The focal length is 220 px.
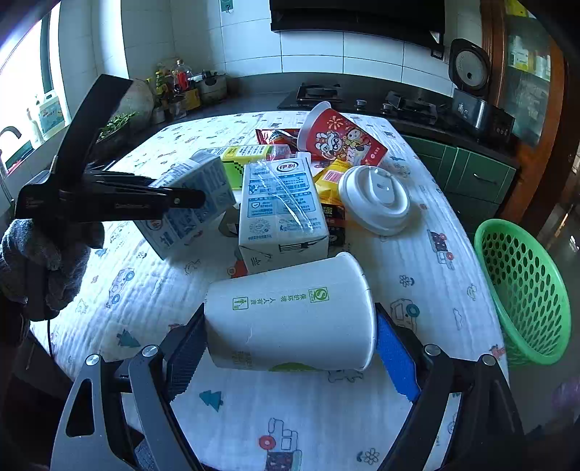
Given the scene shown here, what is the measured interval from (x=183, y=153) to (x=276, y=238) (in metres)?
0.408

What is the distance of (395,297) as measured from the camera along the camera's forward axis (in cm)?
17.5

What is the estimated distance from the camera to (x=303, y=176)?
189 mm

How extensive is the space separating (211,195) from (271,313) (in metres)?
0.155

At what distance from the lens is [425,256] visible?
0.665ft

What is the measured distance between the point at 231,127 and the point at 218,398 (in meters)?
0.591

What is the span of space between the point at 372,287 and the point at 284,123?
19.37 inches

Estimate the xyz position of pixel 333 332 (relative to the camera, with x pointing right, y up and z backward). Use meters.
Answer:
(0.020, -0.038, -0.093)

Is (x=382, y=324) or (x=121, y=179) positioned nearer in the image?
(x=382, y=324)

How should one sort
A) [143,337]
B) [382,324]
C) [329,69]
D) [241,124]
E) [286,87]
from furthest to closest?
[286,87], [329,69], [241,124], [143,337], [382,324]

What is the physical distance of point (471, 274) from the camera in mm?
180

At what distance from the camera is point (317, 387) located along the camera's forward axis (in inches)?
5.15

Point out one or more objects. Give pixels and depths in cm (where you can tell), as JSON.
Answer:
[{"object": "gas stove", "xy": [363, 98]}, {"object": "rice cooker", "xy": [471, 69]}, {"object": "white lid", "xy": [375, 199], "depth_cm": 22.0}, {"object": "white paper cup", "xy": [290, 315], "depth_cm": 9.7}, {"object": "green basket", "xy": [522, 290]}, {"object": "yellow wrapper", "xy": [332, 178], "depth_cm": 25.0}]

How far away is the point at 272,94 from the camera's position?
0.973 meters

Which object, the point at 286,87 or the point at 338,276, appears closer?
the point at 338,276

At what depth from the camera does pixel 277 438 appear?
106 millimetres

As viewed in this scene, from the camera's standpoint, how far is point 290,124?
0.498 metres

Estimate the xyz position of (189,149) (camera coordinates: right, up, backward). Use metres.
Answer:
(-0.227, 0.220, -0.437)
